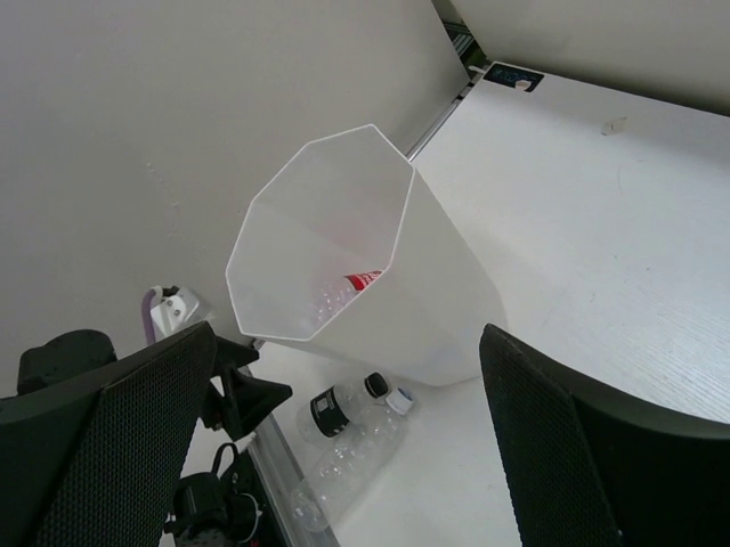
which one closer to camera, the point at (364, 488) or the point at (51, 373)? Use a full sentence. Weighing the point at (364, 488) against the point at (51, 373) for camera distance, the nearer is the point at (51, 373).
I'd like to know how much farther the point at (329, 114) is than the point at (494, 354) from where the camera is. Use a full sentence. From the camera, the point at (329, 114) is more distant than the point at (494, 354) by 0.596 m.
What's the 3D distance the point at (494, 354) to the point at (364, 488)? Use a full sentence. The vector from the point at (494, 354) to the point at (364, 488) has a length of 0.523 m.
